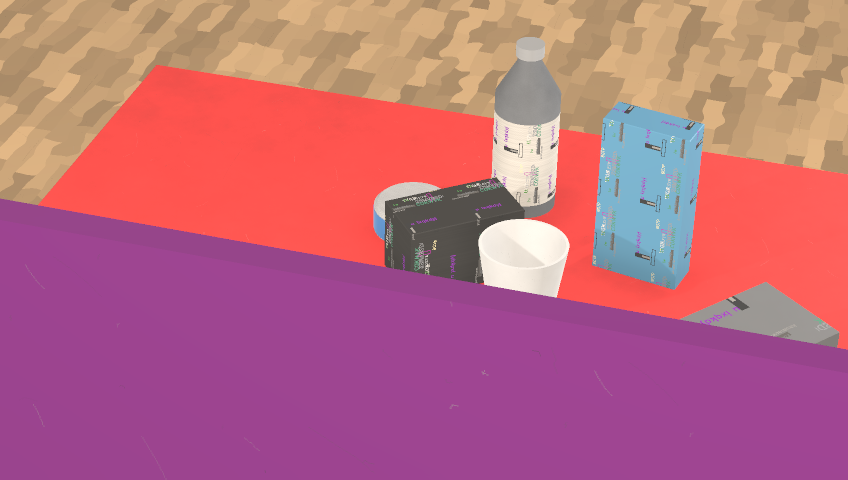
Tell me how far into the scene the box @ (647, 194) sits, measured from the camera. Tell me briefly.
In camera coordinates, the box @ (647, 194) has a depth of 1.98 m.
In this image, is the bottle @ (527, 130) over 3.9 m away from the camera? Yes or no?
no
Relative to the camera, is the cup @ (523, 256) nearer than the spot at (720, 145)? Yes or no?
yes
